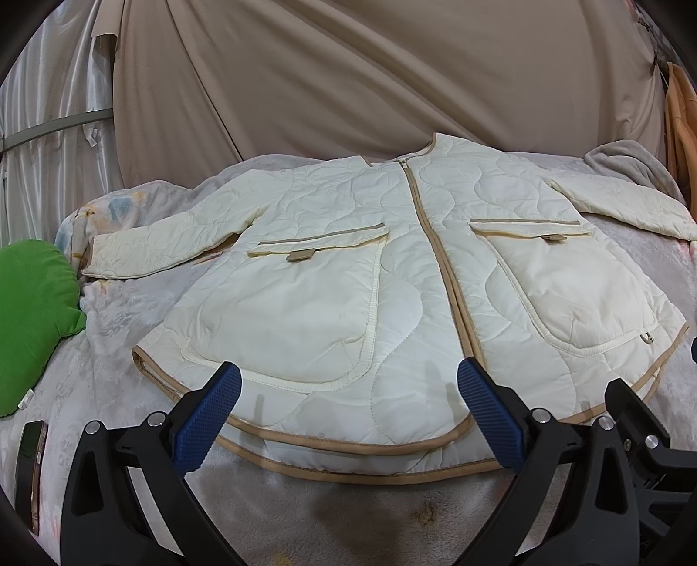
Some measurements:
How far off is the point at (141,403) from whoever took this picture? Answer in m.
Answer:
0.156 m.
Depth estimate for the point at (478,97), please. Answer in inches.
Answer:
16.6 in.
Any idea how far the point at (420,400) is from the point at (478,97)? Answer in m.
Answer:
0.599 m.
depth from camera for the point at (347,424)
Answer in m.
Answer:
0.124 m.
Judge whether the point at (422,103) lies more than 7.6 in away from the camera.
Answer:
Yep.
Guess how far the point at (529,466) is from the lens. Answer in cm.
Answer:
4.3 cm.
